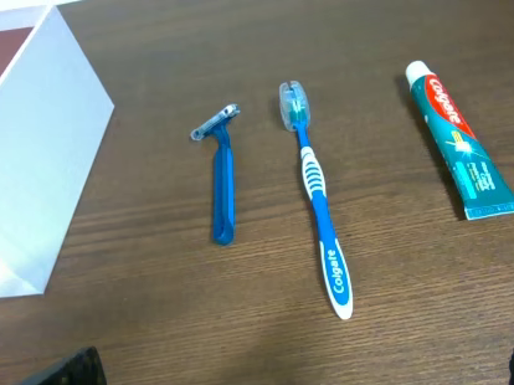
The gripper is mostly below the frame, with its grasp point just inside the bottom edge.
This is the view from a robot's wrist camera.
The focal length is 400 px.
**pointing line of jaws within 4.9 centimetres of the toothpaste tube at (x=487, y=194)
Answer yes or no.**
no

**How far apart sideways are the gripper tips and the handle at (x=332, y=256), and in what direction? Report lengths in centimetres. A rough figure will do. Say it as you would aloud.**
right by two centimetres

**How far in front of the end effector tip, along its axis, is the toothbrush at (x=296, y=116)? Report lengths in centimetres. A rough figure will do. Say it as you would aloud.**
twenty-four centimetres

